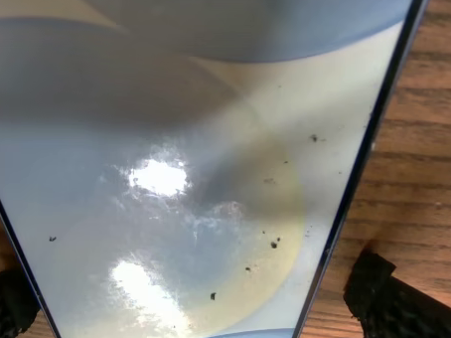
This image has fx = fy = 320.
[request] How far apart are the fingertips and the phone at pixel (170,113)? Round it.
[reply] approx 5 cm
